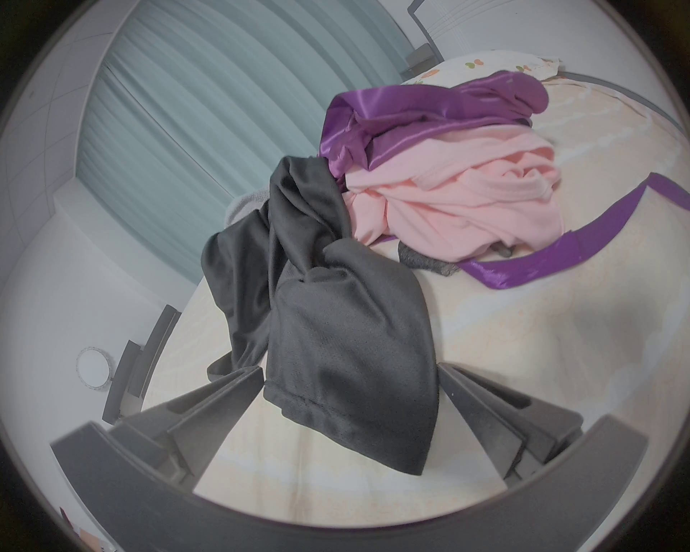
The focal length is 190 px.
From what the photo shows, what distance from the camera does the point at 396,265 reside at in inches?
5.03

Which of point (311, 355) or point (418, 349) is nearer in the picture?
point (418, 349)

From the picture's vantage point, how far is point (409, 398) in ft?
0.26

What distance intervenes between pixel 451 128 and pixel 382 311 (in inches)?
5.48

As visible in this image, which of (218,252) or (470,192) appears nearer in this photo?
(470,192)

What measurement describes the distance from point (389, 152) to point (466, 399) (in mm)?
160

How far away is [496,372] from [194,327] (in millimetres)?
704

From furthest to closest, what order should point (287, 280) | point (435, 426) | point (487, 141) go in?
point (287, 280)
point (487, 141)
point (435, 426)

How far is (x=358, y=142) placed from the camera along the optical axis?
0.13 metres

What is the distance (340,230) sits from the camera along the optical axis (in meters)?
0.18

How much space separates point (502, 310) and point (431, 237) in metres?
0.06

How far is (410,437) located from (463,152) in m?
0.17

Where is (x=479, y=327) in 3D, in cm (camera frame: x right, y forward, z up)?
(7.3, 8.5, -2.8)

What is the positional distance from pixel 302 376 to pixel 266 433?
2.86 inches

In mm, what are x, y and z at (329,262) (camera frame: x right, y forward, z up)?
(-12, 155, 12)

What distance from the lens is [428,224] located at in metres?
0.12

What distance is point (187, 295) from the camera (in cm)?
208.4

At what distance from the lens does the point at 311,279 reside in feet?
0.49

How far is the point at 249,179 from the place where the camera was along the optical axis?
4.150ft

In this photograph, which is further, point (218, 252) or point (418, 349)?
point (218, 252)

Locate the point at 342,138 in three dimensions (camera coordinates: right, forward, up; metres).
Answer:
(-0.002, 0.152, 0.130)

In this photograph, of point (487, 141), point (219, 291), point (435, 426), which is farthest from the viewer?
point (219, 291)

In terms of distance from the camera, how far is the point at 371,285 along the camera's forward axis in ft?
0.41
